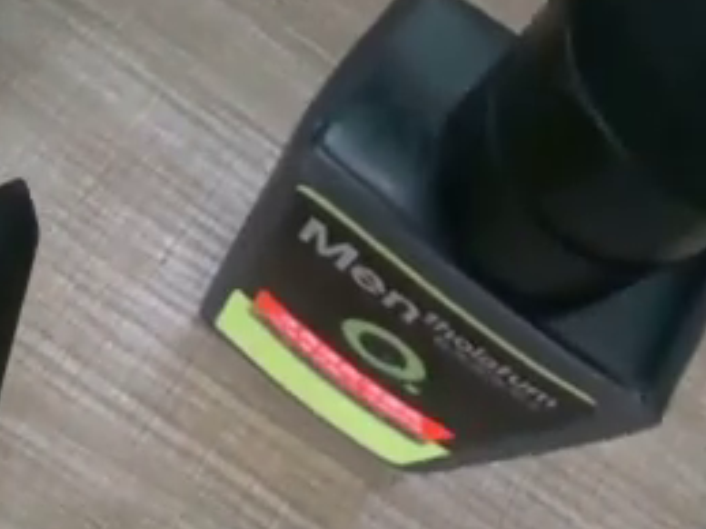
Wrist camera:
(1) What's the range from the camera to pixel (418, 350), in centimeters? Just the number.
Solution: 14.1
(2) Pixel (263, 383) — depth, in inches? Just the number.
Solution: 7.8
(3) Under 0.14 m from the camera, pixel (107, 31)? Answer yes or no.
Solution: no
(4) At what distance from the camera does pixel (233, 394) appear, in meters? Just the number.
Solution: 0.195
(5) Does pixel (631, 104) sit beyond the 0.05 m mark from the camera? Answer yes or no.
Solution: yes
